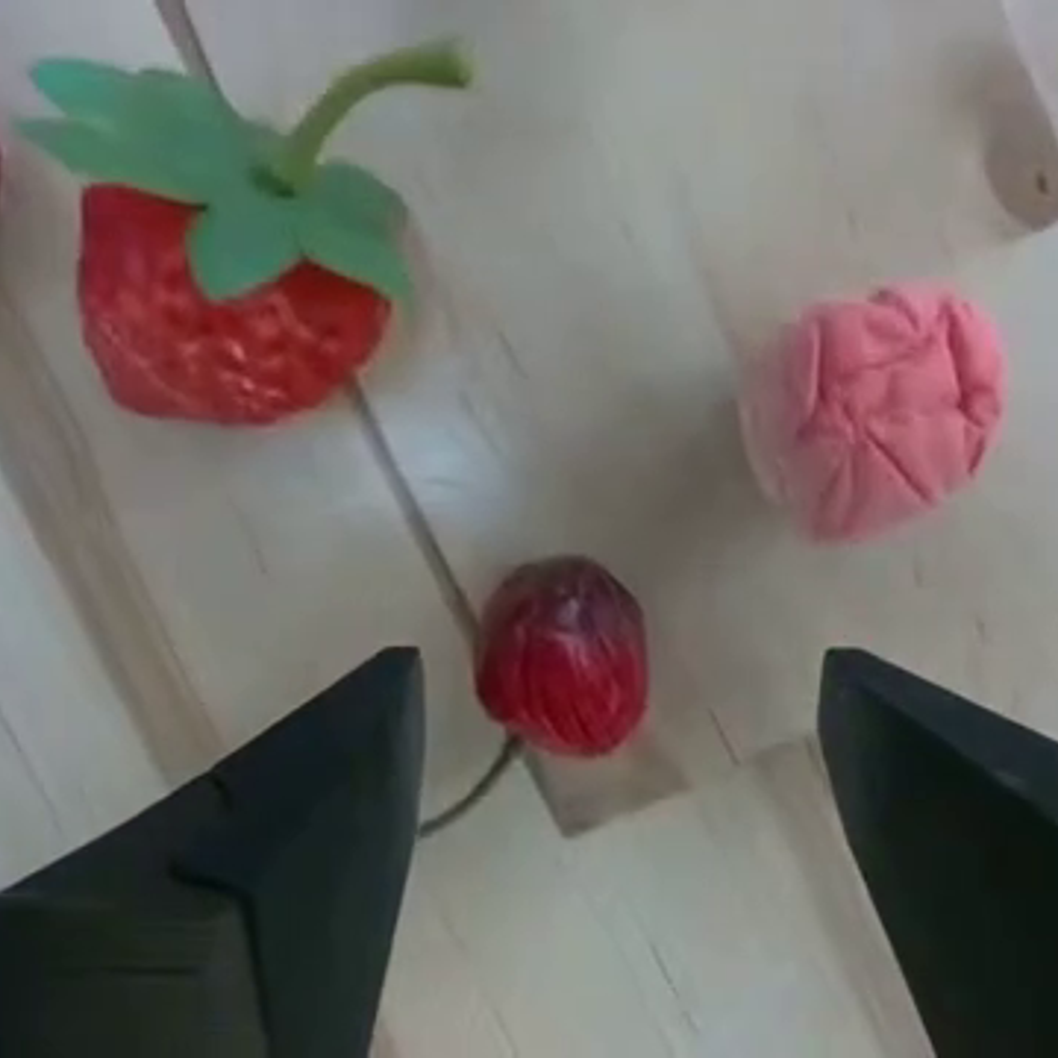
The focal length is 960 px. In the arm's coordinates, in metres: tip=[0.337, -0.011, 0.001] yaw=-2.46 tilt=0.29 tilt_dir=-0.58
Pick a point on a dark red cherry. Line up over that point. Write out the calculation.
Dark red cherry: pixel (562, 653)
Where the gripper would land: (651, 691)
Gap right in the picture ≈ -0.010 m
Gap up in the picture ≈ 0.005 m
Picture right, in the arm's axes = (cos(yaw), sin(yaw)) = (cos(-2.46), sin(-2.46)) = (-0.777, -0.630)
Picture up, in the arm's axes = (-sin(yaw), cos(yaw)) = (0.630, -0.777)
Move = gap right · picture right + gap up · picture up = -0.010 · (-0.777, -0.630) + 0.005 · (0.630, -0.777) = (0.011, 0.002) m
New position = tip + move = (0.337, -0.011) + (0.011, 0.002) = (0.348, -0.009) m
Distance to move = √(0.011² + 0.002²) = 0.011 m
Lined up already (within 0.02 m)? 0.011 < 0.02, so yes
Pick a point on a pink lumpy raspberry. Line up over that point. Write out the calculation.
Pink lumpy raspberry: pixel (877, 404)
Where the gripper would land: (651, 691)
Gap right in the picture ≈ 0.021 m
Gap up in the picture ≈ 0.032 m
Picture right, in the arm's axes = (cos(yaw), sin(yaw)) = (cos(-2.46), sin(-2.46)) = (-0.777, -0.630)
Picture up, in the arm's axes = (-sin(yaw), cos(yaw)) = (0.630, -0.777)
Move = gap right · picture right + gap up · picture up = 0.021 · (-0.777, -0.630) + 0.032 · (0.630, -0.777) = (0.004, -0.038) m
New position = tip + move = (0.337, -0.011) + (0.004, -0.038) = (0.341, -0.049) m
Distance to move = √(0.004² + (-0.038)²) = 0.038 m
Lined up already (within 0.02 m)? 0.038 ≥ 0.02, so no
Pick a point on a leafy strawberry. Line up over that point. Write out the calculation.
Leafy strawberry: pixel (224, 280)
Where the gripper would land: (651, 691)
Gap right in the picture ≈ -0.038 m
Gap up in the picture ≈ 0.042 m
Picture right, in the arm's axes = (cos(yaw), sin(yaw)) = (cos(-2.46), sin(-2.46)) = (-0.777, -0.630)
Picture up, in the arm's axes = (-sin(yaw), cos(yaw)) = (0.630, -0.777)
Move = gap right · picture right + gap up · picture up = -0.038 · (-0.777, -0.630) + 0.042 · (0.630, -0.777) = (0.056, -0.009) m
New position = tip + move = (0.337, -0.011) + (0.056, -0.009) = (0.393, -0.020) m
Distance to move = √(0.056² + (-0.009)²) = 0.057 m
Lined up already (within 0.02 m)? 0.057 ≥ 0.02, so no
